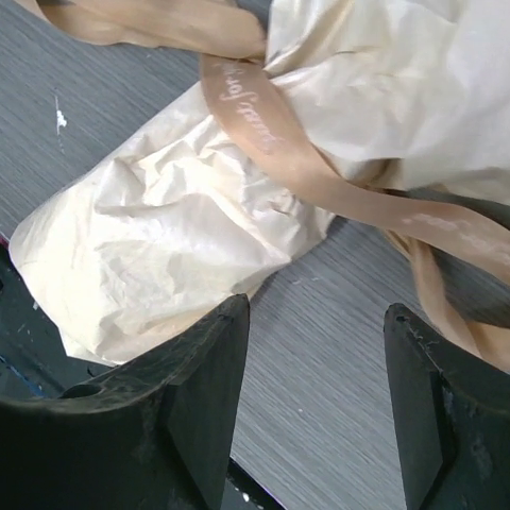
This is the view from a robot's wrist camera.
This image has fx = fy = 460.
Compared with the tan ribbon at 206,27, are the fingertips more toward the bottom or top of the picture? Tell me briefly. The fingertips are closer to the bottom edge than the tan ribbon at 206,27.
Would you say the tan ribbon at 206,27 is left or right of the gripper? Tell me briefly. Left, as far as I can tell.
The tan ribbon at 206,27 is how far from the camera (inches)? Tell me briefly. That's 9 inches.
